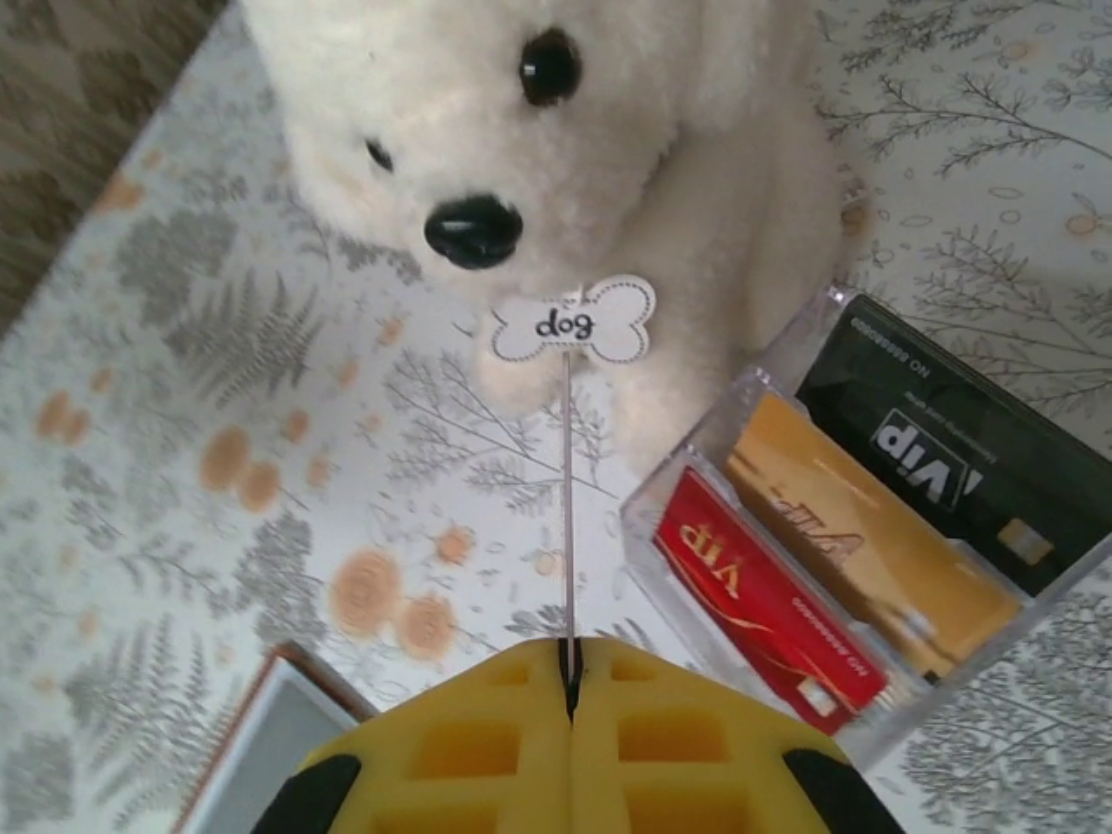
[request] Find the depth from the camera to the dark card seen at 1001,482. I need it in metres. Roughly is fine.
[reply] 0.17 m.
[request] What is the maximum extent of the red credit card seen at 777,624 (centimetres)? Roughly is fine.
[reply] 8 cm.
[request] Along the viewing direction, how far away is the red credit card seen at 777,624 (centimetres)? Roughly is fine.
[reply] 20 cm.
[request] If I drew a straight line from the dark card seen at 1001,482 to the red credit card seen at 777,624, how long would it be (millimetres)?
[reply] 73 mm.
